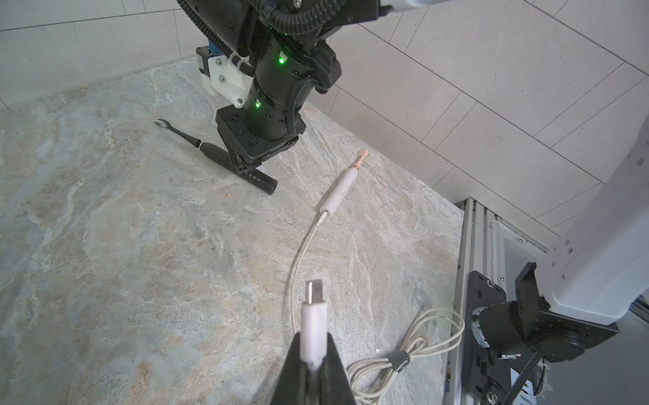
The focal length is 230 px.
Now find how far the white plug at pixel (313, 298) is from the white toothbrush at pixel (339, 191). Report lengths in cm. It comes to 33.4 cm.
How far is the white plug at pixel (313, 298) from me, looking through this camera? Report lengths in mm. Approximately 81 mm.
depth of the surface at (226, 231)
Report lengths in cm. It's 31.7 cm away.
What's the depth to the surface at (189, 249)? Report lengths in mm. That's 288 mm.
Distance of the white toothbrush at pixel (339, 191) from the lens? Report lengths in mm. Close to 407 mm.
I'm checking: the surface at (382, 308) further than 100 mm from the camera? yes
